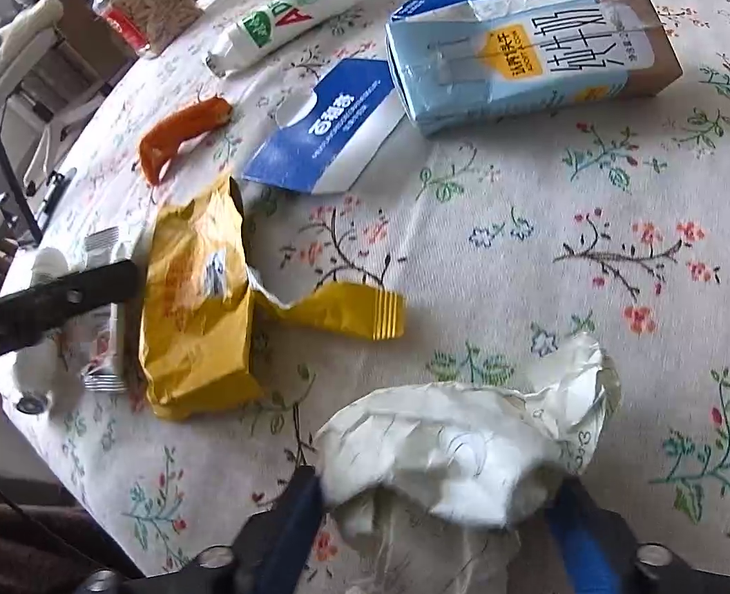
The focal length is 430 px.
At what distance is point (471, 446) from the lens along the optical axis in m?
0.088

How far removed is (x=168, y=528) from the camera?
0.491ft

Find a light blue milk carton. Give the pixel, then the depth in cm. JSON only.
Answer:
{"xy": [530, 58], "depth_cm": 14.3}

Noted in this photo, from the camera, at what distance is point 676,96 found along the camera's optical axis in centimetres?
15.1

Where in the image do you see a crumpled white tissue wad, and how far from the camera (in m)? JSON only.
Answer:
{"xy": [454, 451], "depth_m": 0.090}

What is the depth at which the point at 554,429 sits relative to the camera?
0.091 m

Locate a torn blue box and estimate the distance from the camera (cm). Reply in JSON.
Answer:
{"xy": [329, 127], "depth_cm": 18.5}

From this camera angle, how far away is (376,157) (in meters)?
0.192

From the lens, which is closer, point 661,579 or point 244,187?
point 661,579

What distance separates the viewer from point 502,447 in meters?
0.085

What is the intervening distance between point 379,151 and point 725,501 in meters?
0.198

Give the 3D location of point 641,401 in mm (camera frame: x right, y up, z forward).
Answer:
(85, -30, 108)

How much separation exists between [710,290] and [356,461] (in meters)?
0.131

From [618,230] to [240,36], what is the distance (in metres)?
0.270

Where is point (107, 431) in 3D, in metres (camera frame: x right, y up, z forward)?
(-0.137, -0.062, 0.184)

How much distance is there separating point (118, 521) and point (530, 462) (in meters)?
0.192

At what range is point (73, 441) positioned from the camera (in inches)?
7.57

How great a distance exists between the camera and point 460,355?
5.40 inches

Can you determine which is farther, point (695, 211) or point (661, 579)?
point (695, 211)

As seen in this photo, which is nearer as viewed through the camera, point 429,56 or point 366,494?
point 366,494
